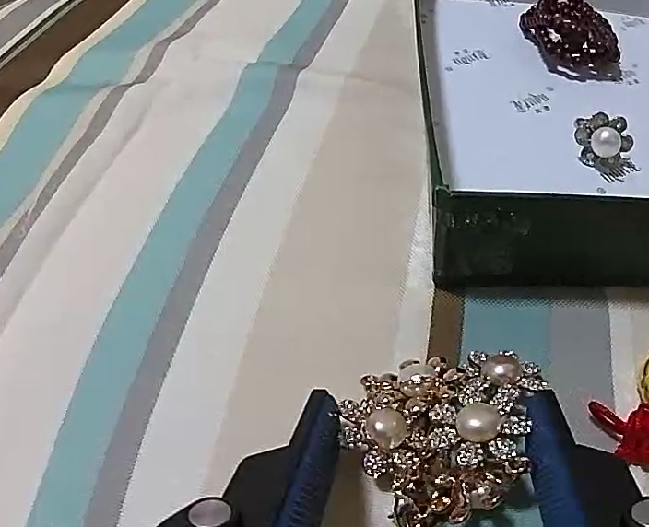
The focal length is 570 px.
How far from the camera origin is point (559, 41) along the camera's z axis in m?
0.227

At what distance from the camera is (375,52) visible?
245 millimetres

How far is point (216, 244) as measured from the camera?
173 millimetres

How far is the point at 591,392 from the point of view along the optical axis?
5.06 inches

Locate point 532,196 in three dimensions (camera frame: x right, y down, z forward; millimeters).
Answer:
(48, -16, 126)

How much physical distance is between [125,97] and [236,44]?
0.060 m

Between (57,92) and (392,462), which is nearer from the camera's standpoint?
(392,462)

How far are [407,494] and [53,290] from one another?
0.123 metres

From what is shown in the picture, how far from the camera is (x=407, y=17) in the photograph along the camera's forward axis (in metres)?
0.270

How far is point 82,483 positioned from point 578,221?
0.140 m

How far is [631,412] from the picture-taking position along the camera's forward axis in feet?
0.377

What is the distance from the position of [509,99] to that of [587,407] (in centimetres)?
13.5

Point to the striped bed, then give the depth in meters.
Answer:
[112, 271], 0.170 meters

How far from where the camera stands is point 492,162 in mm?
187

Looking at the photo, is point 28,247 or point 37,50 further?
point 37,50

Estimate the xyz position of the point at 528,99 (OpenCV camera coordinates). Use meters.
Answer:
(0.081, -0.067, 0.212)

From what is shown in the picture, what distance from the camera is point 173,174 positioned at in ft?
0.649

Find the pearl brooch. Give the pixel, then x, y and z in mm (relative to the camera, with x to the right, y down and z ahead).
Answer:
(444,438), at (26, 39, 120)

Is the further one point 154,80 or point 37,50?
point 37,50
